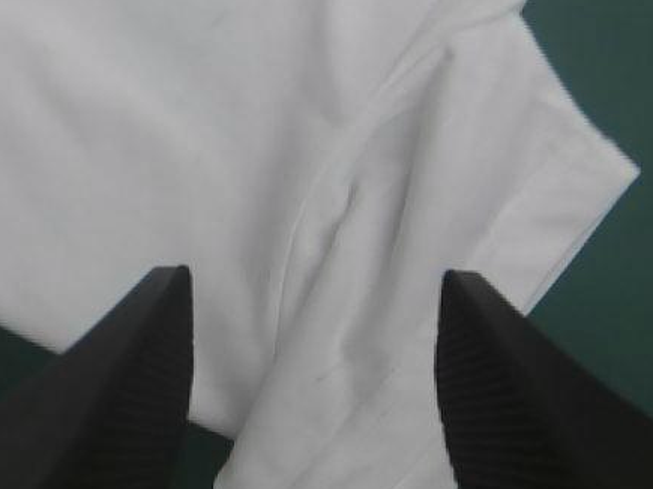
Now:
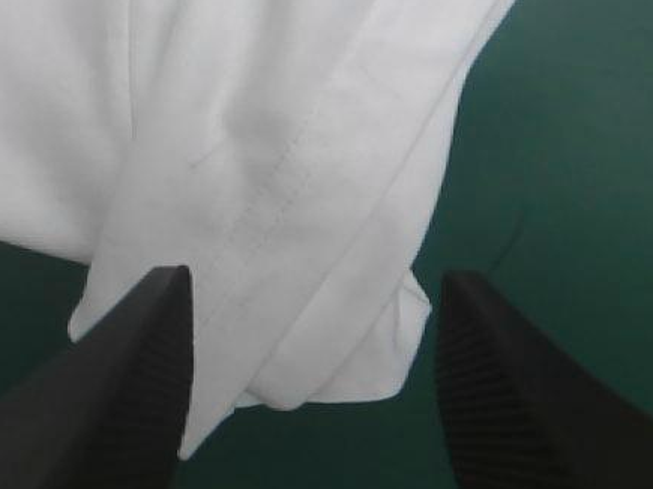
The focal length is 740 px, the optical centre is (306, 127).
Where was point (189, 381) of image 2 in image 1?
on the gripper
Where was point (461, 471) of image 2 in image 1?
on the gripper
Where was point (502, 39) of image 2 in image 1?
[537, 313]
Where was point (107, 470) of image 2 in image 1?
on the gripper
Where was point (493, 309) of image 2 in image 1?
on the gripper
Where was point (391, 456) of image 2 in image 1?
out of view
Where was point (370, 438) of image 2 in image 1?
out of view
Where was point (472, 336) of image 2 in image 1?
on the gripper
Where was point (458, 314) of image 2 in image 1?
on the gripper
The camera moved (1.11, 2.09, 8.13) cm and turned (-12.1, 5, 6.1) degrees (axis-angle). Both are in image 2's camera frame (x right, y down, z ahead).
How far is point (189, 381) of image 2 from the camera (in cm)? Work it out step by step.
In image 1: it moves with the camera, so can't triangulate
Estimated depth ≈ 11.9 cm
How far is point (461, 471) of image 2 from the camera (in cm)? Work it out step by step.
In image 1: it moves with the camera, so can't triangulate
Estimated depth ≈ 10.6 cm
